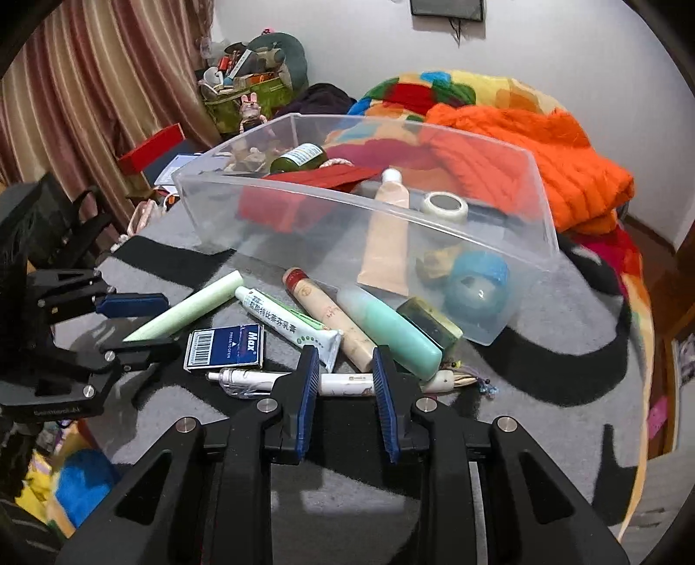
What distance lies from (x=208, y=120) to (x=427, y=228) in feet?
6.764

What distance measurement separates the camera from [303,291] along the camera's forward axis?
16.0 cm

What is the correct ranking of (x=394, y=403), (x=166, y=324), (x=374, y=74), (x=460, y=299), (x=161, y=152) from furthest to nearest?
1. (x=374, y=74)
2. (x=161, y=152)
3. (x=166, y=324)
4. (x=460, y=299)
5. (x=394, y=403)

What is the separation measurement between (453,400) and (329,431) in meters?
0.065

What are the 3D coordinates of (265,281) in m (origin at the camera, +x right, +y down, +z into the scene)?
(-0.055, -0.005, 0.188)

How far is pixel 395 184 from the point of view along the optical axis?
8.98 inches

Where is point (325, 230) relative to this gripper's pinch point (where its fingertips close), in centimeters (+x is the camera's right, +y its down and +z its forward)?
(-0.9, -6.7, 1.1)

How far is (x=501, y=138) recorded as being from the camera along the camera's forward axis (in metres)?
0.381

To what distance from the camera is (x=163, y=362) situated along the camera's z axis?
144 millimetres

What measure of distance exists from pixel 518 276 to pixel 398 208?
6.0 cm

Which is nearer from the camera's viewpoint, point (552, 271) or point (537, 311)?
point (552, 271)

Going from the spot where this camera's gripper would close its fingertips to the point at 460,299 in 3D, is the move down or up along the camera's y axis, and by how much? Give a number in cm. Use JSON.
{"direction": "up", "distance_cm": 3.1}

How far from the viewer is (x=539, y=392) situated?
11.7 cm

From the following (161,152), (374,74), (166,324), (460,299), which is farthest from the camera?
(374,74)

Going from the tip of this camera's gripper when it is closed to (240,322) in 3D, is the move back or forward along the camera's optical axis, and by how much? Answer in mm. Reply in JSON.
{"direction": "forward", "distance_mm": 36}

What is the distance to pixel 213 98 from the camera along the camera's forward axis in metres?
1.373

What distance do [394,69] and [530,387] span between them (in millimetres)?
1801

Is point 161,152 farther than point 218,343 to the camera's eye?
Yes

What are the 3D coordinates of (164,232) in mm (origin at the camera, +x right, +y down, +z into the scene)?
(-196, -62, 247)

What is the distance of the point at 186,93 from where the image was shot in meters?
1.228

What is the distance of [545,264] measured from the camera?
0.276ft

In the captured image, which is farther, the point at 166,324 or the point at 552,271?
the point at 166,324

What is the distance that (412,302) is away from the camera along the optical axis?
137 millimetres

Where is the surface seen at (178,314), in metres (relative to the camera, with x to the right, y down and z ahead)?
(-0.108, 0.018, 0.155)

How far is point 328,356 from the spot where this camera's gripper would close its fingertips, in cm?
0.9

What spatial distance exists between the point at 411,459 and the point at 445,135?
24.0cm

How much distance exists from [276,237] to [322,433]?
4.75 inches
